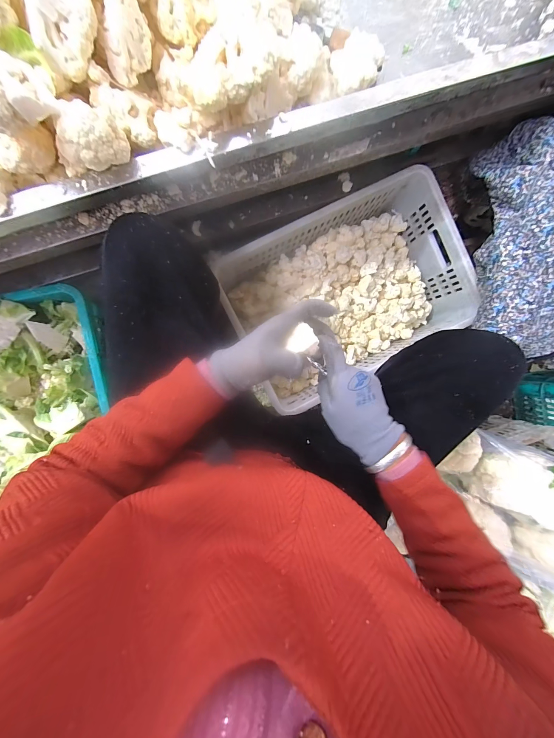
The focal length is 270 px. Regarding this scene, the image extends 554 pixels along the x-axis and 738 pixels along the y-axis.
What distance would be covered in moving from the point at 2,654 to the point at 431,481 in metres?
0.327

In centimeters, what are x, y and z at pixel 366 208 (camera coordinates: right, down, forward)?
(20.7, -37.2, 63.6)

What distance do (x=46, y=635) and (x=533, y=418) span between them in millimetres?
1129

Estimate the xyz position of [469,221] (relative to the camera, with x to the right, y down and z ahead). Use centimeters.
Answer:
(55.1, -42.2, 78.7)

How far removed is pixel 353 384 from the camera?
0.311 metres

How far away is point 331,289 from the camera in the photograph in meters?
0.679

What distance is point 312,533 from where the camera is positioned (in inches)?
8.20

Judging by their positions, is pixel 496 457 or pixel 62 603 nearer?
pixel 62 603

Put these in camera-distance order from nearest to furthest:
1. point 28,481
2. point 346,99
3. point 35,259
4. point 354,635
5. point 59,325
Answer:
point 354,635
point 28,481
point 346,99
point 35,259
point 59,325

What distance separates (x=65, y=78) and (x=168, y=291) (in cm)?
26.3

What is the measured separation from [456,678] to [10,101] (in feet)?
1.866

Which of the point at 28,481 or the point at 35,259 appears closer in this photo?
the point at 28,481

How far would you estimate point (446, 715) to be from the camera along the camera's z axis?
0.135m

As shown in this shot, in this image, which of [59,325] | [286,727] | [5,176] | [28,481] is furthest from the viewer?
[59,325]

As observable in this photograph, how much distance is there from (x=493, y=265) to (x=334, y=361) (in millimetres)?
410

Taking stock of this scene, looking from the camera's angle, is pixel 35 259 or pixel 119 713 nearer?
pixel 119 713

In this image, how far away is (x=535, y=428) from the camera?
0.645 metres

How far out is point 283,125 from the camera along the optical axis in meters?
0.367

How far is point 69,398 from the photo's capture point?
0.546 m

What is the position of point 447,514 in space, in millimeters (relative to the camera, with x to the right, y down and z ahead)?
(176, 151, 284)

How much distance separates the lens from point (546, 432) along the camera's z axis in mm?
611

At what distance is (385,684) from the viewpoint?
0.146m

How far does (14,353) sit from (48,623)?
0.585m
